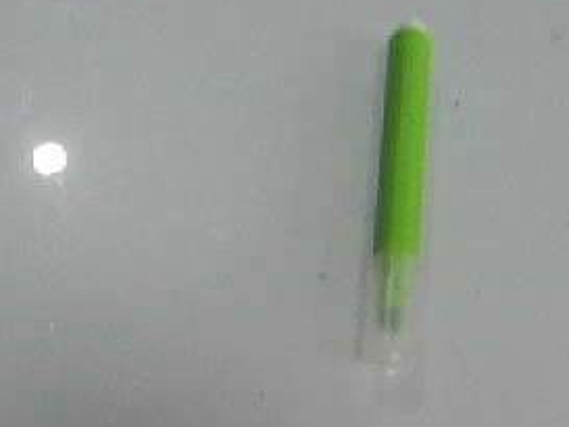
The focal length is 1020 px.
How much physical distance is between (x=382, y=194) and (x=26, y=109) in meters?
0.132

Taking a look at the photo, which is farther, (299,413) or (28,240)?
(28,240)

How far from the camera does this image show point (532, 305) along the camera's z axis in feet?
1.119

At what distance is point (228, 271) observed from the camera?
13.57 inches

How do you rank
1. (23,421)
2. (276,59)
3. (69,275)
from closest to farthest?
(23,421) → (69,275) → (276,59)

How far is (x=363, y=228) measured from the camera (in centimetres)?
35.4

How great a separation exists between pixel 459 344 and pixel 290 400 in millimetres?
59

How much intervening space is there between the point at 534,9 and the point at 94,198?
7.21 inches

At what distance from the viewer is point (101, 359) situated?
329 mm

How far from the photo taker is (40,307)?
1.105ft

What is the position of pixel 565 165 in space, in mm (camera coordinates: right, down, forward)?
(100, -17, 368)

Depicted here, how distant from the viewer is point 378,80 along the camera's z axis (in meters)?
0.383

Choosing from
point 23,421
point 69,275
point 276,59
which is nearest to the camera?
point 23,421

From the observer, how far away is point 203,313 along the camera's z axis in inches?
13.27

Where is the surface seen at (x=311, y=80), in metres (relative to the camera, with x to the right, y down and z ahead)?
(0.010, -0.049, 0.383)

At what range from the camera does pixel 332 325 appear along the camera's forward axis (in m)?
0.336

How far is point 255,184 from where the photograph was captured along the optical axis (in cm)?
36.1

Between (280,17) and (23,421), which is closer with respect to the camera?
(23,421)

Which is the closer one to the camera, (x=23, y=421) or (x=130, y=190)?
(x=23, y=421)

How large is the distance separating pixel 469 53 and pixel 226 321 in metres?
0.142

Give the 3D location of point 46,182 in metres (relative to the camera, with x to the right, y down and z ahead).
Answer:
(-0.082, -0.011, 0.359)

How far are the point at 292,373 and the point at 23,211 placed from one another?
10.9cm

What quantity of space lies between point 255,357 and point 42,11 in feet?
0.526
